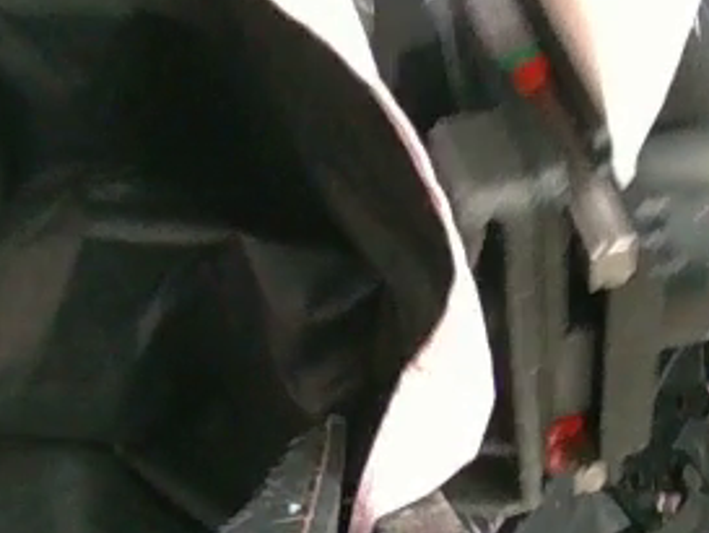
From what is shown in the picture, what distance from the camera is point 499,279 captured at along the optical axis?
0.193 meters

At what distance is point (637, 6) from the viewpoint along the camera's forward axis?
0.580 feet

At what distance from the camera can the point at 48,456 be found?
0.251 m

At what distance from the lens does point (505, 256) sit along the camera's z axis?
0.187m

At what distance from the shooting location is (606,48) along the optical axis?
184 mm

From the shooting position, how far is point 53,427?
0.244m

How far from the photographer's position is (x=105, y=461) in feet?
0.836

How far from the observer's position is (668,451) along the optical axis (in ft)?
1.407

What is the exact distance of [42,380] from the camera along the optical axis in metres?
0.238
